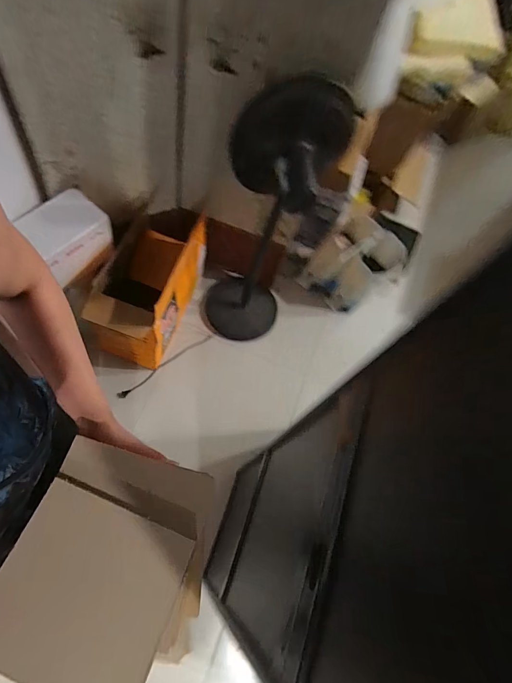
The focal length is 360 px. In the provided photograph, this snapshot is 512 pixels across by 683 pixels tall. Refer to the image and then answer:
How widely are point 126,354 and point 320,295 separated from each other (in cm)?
96.0

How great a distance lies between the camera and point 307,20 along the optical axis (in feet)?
3.299

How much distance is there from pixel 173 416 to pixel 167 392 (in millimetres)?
114

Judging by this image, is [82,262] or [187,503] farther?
[82,262]

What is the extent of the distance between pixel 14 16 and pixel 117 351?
952 mm

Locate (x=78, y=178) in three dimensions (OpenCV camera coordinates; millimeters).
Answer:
(-608, -530, 1212)

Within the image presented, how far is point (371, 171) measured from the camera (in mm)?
1974

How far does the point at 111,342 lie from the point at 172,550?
3.508 feet

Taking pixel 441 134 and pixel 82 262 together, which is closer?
pixel 82 262

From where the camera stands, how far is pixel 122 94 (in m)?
1.122

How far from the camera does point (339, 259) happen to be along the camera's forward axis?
66.48 inches

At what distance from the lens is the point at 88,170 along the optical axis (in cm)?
121.8

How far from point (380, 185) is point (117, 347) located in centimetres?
153.5

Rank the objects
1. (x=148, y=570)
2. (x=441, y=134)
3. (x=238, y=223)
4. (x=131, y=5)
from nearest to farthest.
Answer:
(x=148, y=570) → (x=131, y=5) → (x=238, y=223) → (x=441, y=134)

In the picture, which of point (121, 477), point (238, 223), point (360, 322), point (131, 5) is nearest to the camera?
point (121, 477)

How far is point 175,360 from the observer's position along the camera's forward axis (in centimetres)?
160.1

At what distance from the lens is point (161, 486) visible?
418 mm

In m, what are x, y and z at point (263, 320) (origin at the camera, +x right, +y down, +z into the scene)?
(0.012, -0.076, 1.760)

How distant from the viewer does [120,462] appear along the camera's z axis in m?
0.420

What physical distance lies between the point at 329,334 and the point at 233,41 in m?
1.086

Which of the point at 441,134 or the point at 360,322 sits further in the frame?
the point at 441,134

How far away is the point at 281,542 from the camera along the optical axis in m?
0.968

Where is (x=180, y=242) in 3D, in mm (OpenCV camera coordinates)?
(-336, -395, 1547)
